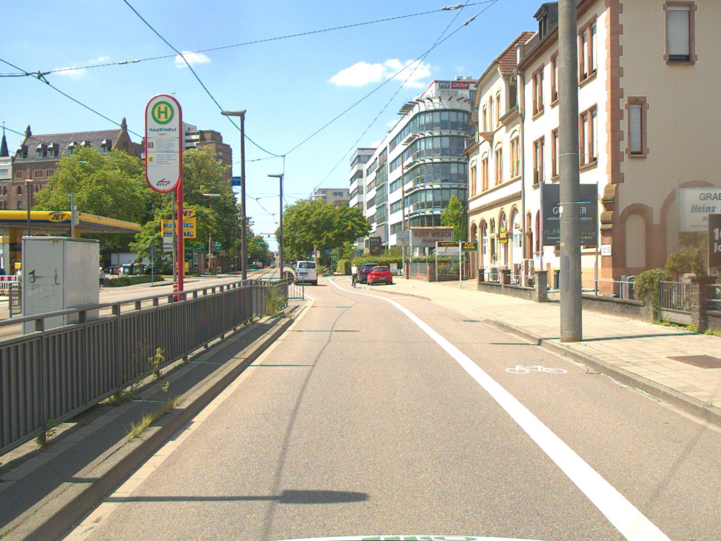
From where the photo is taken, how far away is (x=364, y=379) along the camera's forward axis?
9.64 meters

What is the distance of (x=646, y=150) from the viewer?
86.3ft

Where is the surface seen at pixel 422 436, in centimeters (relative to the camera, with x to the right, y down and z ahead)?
(55, 142, 652)

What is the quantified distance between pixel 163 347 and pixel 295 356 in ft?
10.9

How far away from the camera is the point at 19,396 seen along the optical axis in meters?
5.09

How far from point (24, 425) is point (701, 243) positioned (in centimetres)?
1549

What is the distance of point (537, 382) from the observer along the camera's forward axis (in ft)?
31.0

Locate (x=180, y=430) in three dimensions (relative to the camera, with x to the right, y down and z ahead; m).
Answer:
(-1.63, 1.38, 6.65)

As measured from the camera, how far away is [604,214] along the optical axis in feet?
87.3

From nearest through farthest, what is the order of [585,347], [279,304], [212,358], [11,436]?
[11,436], [212,358], [585,347], [279,304]

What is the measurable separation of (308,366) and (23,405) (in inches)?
228

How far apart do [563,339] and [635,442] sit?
7.43 metres

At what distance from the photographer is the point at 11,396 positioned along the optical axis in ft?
16.5

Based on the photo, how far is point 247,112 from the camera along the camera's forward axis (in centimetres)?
1673

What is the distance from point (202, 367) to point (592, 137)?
23.4 meters

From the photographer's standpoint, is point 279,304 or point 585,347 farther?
point 279,304

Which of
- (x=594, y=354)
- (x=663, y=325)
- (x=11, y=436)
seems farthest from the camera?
(x=663, y=325)

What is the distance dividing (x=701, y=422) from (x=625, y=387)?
6.70 feet

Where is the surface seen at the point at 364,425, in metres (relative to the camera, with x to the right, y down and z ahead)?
(0.04, 1.40, 6.90)

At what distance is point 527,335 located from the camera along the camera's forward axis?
1550cm

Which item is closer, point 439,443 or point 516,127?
point 439,443

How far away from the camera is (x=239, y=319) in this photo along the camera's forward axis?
48.0ft

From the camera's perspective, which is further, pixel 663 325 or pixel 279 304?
pixel 279 304
